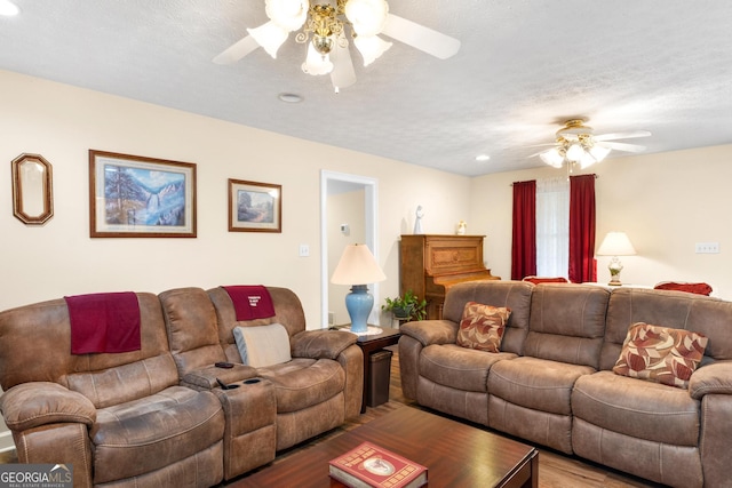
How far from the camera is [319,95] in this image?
9.77 feet

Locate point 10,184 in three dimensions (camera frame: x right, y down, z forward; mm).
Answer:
(-2274, -381, 2568)

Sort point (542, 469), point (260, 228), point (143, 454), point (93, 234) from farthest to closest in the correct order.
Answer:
point (260, 228) > point (93, 234) > point (542, 469) > point (143, 454)

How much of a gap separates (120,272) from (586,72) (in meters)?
3.55

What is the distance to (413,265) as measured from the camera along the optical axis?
5.28 metres

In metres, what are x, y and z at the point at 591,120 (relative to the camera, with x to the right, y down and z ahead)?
(2.04, -1.11, 3.61)

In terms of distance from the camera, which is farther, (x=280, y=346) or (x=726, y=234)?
(x=726, y=234)

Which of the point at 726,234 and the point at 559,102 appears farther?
the point at 726,234

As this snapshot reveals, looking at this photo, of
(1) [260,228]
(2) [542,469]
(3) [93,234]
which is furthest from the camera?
(1) [260,228]

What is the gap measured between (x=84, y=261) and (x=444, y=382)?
2.76 meters

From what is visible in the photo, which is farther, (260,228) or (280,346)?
(260,228)

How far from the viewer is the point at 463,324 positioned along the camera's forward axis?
11.1 feet

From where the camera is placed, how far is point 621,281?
5289mm

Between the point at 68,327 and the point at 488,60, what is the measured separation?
2.92 meters

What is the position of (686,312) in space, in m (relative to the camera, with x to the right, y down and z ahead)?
(2.07, 0.44, 2.58)

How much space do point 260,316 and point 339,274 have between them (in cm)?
71

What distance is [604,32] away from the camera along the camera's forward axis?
2.10 metres

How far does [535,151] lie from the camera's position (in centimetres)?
489

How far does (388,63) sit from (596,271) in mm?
4520

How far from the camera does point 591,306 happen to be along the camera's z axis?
9.73 ft

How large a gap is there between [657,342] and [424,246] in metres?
2.95

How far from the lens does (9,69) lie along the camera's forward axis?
2.52 metres

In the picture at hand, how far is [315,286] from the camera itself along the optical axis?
4336 mm
